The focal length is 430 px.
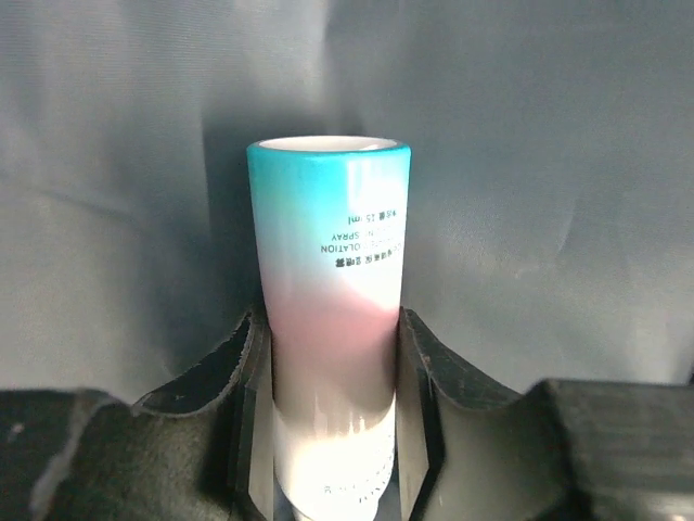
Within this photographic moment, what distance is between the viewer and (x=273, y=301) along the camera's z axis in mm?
112

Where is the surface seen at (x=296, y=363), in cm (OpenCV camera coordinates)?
(-1.4, 2.6, 11.2)

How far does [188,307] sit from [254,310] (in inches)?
0.92

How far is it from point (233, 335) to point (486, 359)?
9.4 centimetres

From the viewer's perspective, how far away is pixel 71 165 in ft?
0.383

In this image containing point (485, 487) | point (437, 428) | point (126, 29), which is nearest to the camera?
point (485, 487)

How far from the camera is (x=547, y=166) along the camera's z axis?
0.127 metres

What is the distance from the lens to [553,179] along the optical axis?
12.9 centimetres

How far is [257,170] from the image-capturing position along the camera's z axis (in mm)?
100

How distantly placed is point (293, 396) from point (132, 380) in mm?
66

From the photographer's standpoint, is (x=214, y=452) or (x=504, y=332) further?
(x=504, y=332)

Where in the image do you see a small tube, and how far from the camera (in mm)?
(331, 272), 102 mm

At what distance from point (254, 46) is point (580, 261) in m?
0.120

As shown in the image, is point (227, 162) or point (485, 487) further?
point (227, 162)

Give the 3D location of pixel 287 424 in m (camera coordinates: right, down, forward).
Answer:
(-0.017, 0.047, 0.122)

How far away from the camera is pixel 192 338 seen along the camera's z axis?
0.470 ft

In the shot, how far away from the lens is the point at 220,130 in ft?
0.394

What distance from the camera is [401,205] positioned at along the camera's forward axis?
10.6cm
